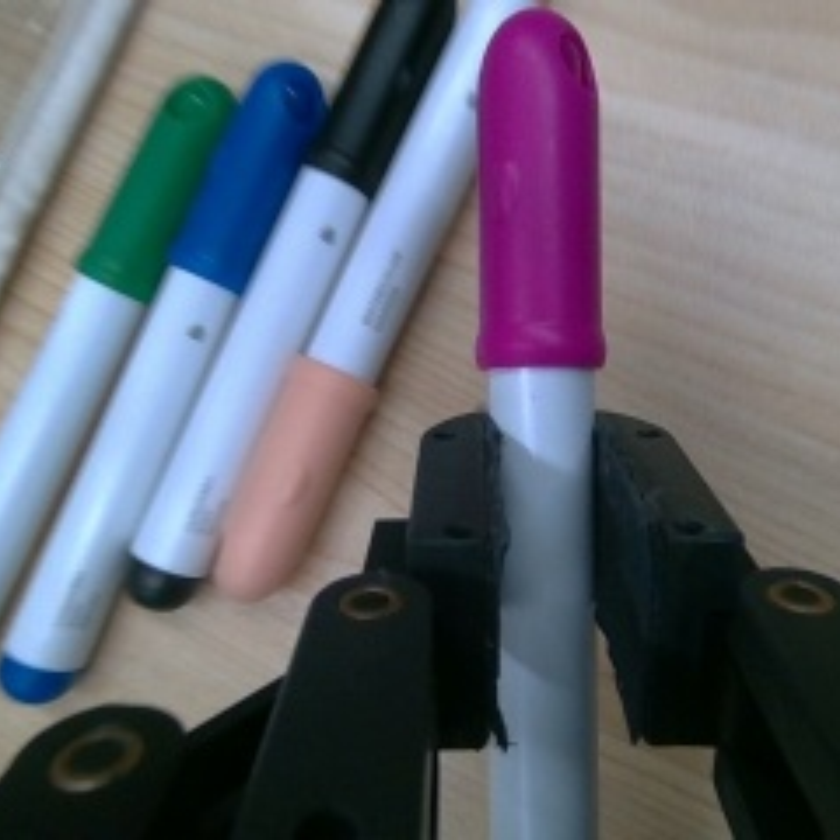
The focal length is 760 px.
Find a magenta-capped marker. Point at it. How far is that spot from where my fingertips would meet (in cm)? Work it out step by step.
Where the fingertips would meet: at (538, 464), depth ≈ 11.2 cm
Magenta-capped marker: at (537, 92), depth ≈ 9.6 cm
Forward = object depth − fingertip depth = 9.6 − 11.2 = -1.6 cm
Right of the fingertips ≈ -0.1 cm
Down from the fingertips ≈ -4.8 cm
Distance = √(forward² + right² + down²) = √((-1.6)² + (-0.1)² + (-4.8)²) = 5.1 cm
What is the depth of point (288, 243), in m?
0.146
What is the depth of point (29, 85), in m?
0.171
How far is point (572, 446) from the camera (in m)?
0.098
